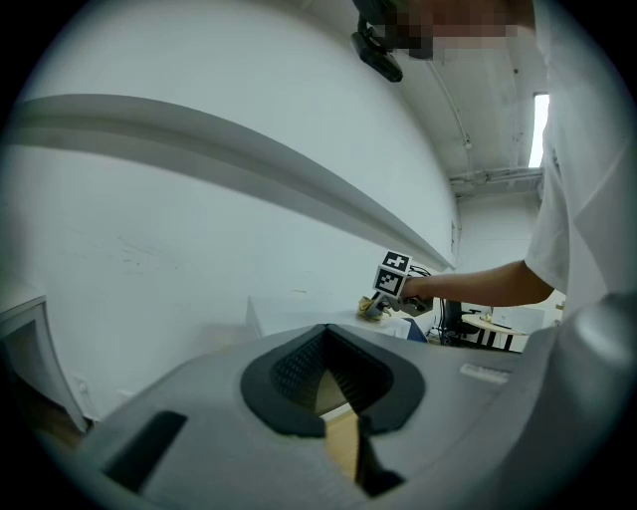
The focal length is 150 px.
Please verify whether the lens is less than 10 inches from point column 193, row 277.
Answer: no
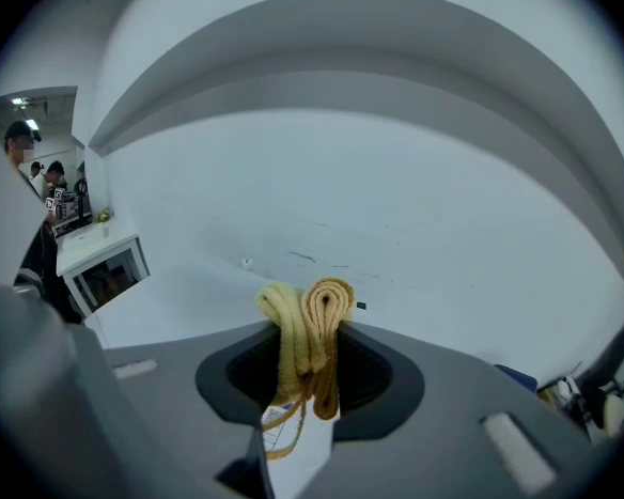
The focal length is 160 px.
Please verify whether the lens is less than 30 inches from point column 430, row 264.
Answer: yes
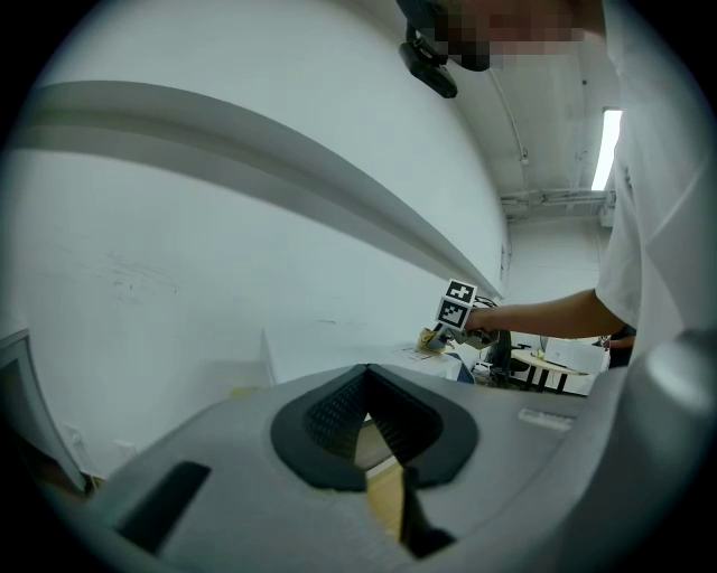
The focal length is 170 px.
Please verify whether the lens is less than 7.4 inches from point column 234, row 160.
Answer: no
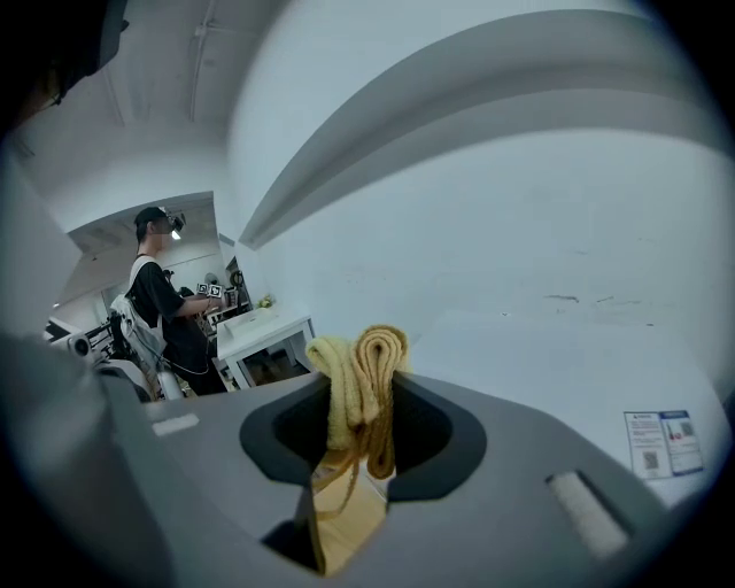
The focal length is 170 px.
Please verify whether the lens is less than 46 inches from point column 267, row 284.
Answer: no
